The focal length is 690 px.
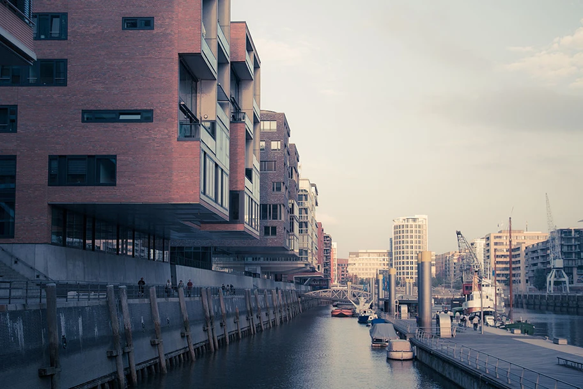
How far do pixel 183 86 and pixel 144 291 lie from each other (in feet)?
56.7

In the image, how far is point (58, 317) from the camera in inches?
1178

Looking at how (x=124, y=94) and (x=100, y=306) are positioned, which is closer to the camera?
(x=100, y=306)

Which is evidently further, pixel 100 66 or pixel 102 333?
pixel 100 66

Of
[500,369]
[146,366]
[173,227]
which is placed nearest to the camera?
[500,369]

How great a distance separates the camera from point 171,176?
47000 millimetres

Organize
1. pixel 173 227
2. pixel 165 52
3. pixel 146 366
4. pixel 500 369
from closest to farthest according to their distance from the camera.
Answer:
pixel 500 369 < pixel 146 366 < pixel 165 52 < pixel 173 227

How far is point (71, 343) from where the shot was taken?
30984mm

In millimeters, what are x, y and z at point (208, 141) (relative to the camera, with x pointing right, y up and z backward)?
(-6477, 4095, -53750)

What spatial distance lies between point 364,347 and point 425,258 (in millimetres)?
14226

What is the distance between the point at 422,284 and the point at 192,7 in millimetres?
29313

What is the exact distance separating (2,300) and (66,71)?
1980 cm

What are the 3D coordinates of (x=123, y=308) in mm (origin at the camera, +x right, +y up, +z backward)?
(-9154, -6201, -37625)

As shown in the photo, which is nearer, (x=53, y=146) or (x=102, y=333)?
(x=102, y=333)

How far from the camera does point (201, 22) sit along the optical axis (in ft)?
163

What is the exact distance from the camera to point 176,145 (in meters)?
47.6

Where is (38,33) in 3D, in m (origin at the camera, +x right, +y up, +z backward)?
(-17.64, 11.19, -48.19)

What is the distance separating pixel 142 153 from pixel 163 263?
2480 centimetres

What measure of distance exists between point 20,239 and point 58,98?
9.76 meters

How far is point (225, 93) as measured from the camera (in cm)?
6488

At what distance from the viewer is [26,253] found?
44562 mm

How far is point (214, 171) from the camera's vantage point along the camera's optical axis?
56.0 meters

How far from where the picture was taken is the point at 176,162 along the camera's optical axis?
155ft
